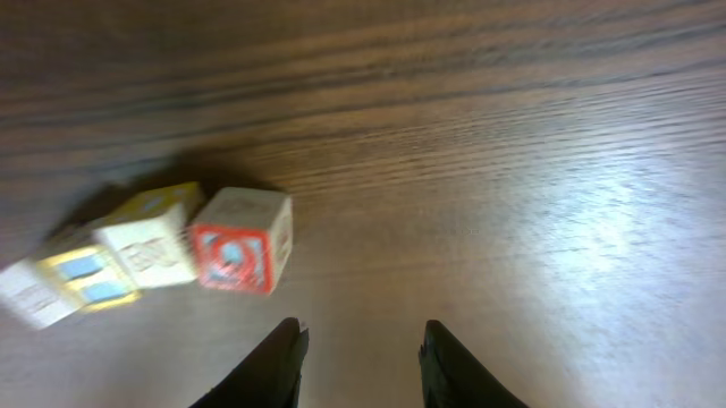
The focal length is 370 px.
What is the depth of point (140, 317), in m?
0.207
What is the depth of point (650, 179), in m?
0.144
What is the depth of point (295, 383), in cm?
8.8
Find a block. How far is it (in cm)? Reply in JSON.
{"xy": [241, 228], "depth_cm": 13.5}
